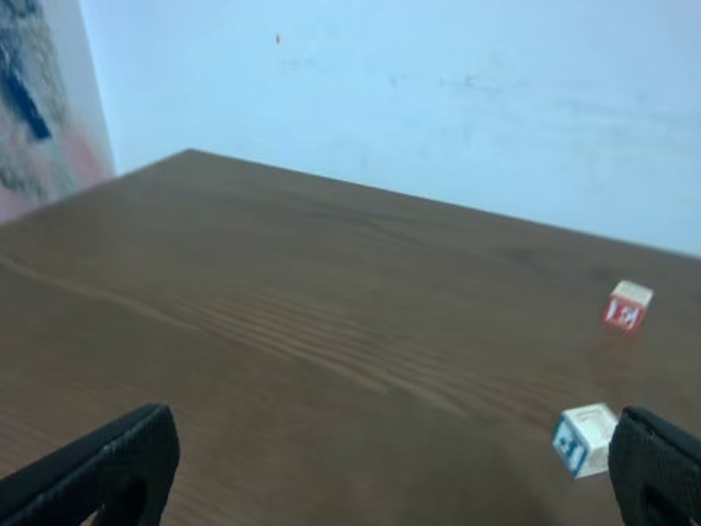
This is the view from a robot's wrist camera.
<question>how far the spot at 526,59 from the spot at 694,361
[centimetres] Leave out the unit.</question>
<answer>36.8</answer>
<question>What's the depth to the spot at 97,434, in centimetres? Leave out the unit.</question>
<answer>8.1</answer>
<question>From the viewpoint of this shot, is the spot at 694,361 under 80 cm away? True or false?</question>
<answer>true</answer>
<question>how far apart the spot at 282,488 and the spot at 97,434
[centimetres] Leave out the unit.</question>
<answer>21.4</answer>
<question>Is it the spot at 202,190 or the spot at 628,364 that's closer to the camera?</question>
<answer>spot at 628,364</answer>
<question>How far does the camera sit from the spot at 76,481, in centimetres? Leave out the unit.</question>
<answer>7.1</answer>
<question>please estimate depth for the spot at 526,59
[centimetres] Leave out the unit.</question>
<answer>53.3</answer>
